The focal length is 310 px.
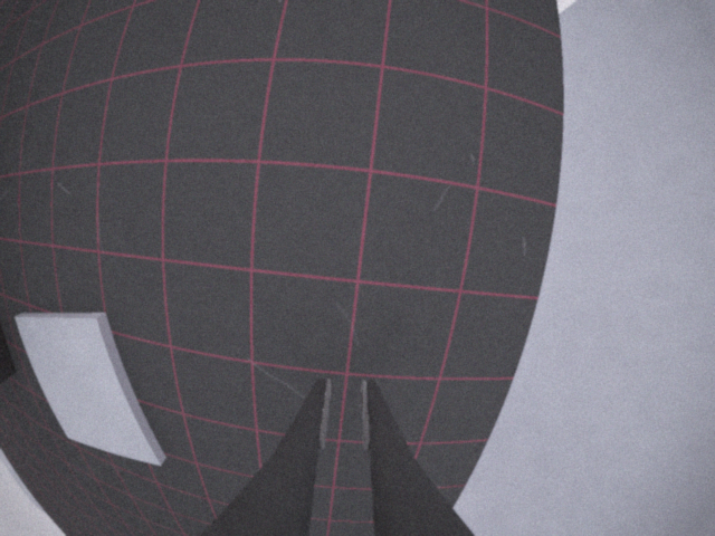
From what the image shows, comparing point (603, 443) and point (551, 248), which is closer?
point (603, 443)

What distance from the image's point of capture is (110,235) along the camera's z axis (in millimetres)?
111

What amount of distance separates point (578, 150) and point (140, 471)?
655mm

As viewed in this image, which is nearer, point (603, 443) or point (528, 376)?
point (603, 443)

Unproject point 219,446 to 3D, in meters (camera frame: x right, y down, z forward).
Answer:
(-0.076, 0.098, 0.139)

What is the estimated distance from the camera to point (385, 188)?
0.110 meters

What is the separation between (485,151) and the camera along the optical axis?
10.8 cm

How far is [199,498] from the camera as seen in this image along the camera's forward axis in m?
0.153

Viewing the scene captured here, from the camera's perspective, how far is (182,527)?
16.7 centimetres

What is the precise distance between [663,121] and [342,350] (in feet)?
1.413

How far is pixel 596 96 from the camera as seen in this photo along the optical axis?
32.3 centimetres

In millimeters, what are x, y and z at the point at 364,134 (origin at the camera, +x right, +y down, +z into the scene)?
(3, -49, 106)

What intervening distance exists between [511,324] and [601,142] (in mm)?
410

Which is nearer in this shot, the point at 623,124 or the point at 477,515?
the point at 623,124

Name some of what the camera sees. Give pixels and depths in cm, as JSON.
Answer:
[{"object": "tile", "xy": [87, 382], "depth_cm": 12.1}]

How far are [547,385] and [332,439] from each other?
0.444 m

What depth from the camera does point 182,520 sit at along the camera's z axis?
0.163 m

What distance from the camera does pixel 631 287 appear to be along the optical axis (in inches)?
10.87
